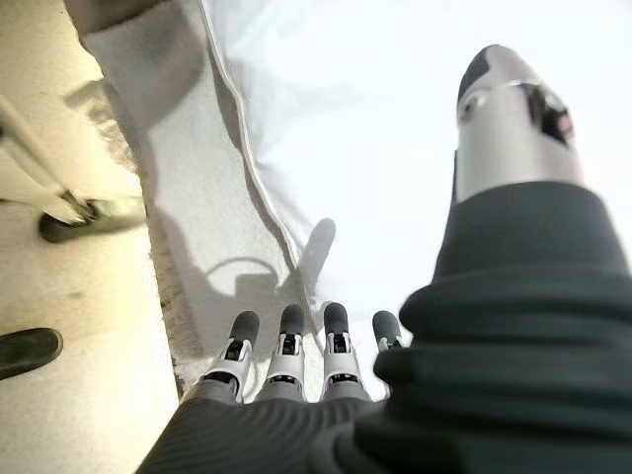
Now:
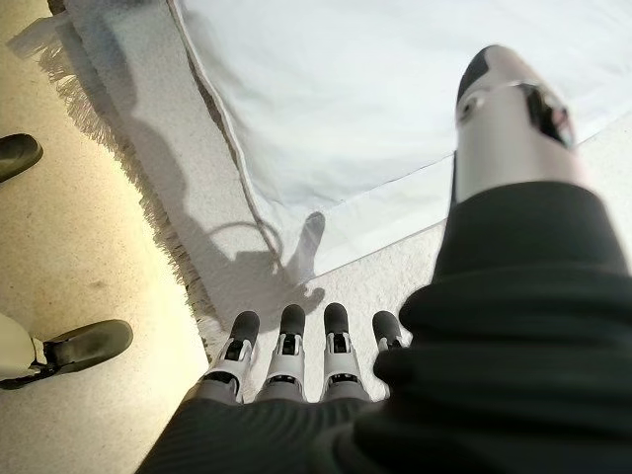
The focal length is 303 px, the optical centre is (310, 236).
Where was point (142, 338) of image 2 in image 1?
[115, 354]
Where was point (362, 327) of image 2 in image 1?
hidden
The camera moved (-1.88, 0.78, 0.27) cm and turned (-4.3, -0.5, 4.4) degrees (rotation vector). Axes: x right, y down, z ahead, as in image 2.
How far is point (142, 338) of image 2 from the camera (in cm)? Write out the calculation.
Same point in image 1: (115, 354)
Lens distortion: small
Corrected for the turn = (115, 354) rotated by (4.3, 0.5, -4.4) degrees = (132, 342)
Disparity in x = 132 − 142 = -10 px
Pixels from centre = 132 − 310 = -178 px
Depth = (focal length × move right − pixels from centre × move ahead) ÷ disparity = (303 × (-1.88) − (-178) × 0.27) ÷ (-10) = (-569.64 − (-48.06)) ÷ (-10) = -521.58 ÷ (-10) = 52.2 cm
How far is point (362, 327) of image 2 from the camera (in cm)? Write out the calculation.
Same point in image 1: hidden, so can't triangulate
Estimated depth ≈ 28.8 cm
